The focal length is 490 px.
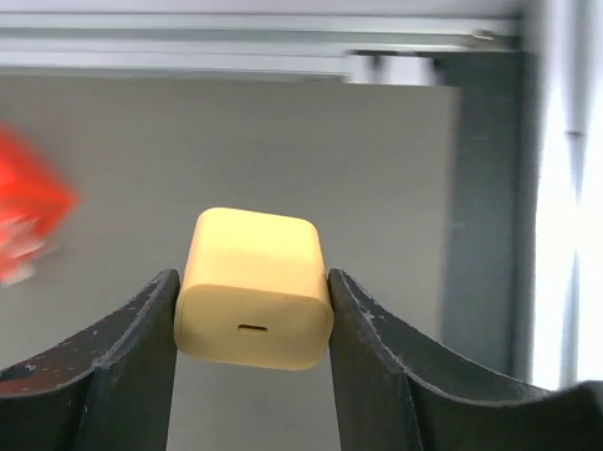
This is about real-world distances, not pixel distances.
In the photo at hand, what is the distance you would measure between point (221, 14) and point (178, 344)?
0.195 m

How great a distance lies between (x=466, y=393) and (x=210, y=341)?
80mm

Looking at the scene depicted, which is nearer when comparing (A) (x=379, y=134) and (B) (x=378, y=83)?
(A) (x=379, y=134)

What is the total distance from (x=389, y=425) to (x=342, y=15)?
0.239 metres

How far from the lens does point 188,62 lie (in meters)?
0.253

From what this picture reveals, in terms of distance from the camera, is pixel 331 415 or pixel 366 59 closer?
pixel 331 415

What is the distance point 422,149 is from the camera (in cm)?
23.4

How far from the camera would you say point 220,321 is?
0.130 metres

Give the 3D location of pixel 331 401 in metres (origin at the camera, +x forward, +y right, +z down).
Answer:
(0.227, 0.013, 0.081)

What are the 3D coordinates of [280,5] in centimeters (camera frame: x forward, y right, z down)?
(25.6, -1.1, -11.7)

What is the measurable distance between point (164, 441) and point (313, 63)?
202 mm

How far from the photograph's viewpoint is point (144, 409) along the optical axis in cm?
9.4

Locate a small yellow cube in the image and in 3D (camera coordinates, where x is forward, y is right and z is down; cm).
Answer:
[250, 256], at (14.0, -1.5, 0.9)

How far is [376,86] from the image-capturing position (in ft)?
0.784

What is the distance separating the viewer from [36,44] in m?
0.262

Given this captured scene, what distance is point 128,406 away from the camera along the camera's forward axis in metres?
0.083

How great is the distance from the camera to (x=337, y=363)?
0.427 feet

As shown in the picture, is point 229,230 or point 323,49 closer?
point 229,230
